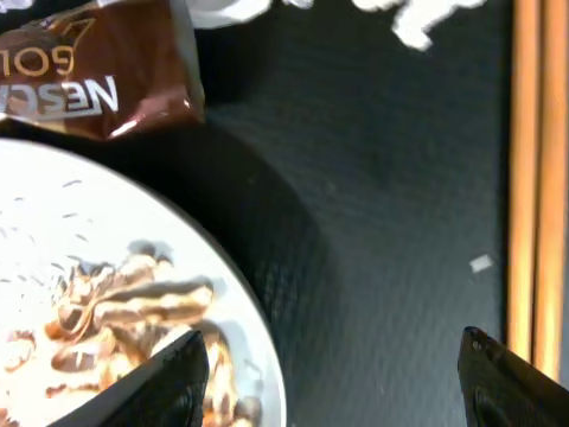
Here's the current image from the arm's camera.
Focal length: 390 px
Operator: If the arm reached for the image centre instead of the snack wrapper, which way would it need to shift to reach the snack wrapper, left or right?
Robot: left
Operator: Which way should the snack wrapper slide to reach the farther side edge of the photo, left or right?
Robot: right
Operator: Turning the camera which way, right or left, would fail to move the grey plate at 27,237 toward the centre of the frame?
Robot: right
